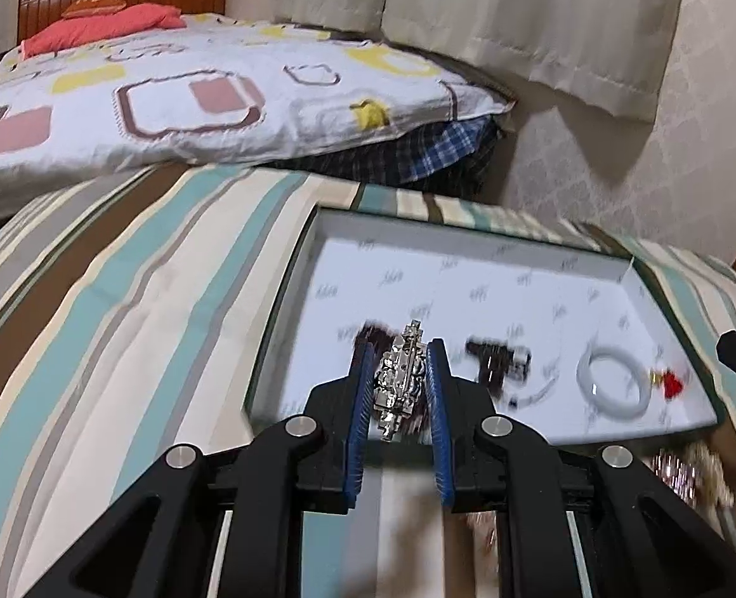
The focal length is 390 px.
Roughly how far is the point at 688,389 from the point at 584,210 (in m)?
0.778

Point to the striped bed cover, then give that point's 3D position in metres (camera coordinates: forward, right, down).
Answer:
[84, 303], at (0.249, -0.224, 0.010)

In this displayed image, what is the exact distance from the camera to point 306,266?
0.315m

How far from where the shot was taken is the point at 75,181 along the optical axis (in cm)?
38.9

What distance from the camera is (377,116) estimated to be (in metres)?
0.696

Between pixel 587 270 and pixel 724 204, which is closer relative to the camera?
pixel 587 270

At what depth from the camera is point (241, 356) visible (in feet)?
0.806

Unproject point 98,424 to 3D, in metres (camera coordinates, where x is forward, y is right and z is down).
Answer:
(0.186, -0.163, 0.080)

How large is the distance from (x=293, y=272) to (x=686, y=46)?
93.1cm

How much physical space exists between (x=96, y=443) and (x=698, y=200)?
1067 mm

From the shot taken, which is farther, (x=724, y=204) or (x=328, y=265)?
(x=724, y=204)

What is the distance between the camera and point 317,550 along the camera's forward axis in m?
0.163

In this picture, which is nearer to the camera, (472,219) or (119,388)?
(119,388)

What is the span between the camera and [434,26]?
2.915ft

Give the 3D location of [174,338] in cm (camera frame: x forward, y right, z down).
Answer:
(24.5, -13.3, 3.0)

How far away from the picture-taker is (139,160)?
1.470 ft

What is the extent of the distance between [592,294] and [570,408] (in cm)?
15.3

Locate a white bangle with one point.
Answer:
(614, 385)

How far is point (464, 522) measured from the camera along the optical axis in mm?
181
